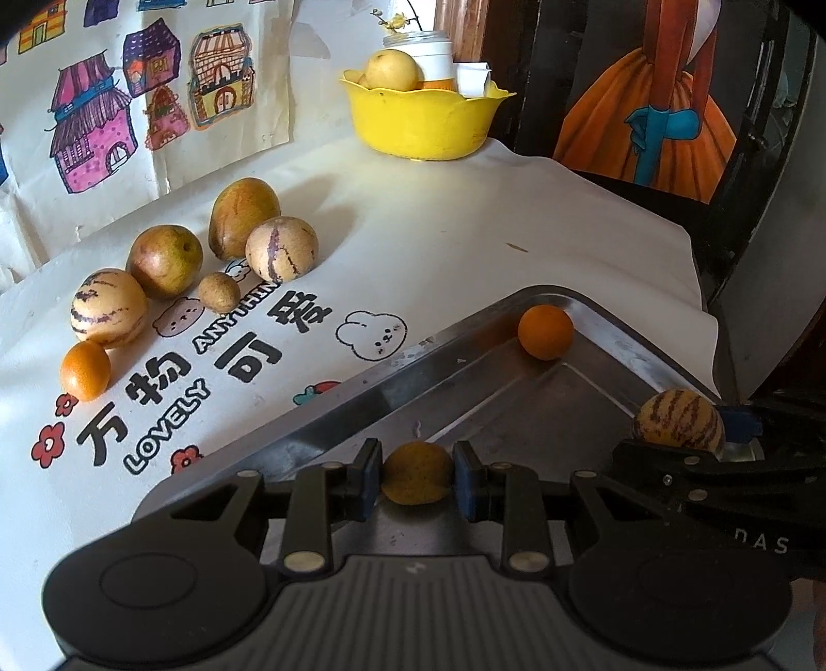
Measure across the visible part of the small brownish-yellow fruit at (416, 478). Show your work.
Physical size: about 2.6 cm
Edges: (414, 506), (420, 440)
Size in pixels = sqrt((420 - 414)^2 + (506 - 440)^2) = 66 px
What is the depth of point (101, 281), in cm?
16.9
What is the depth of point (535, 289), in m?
0.252
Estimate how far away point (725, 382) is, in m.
0.986
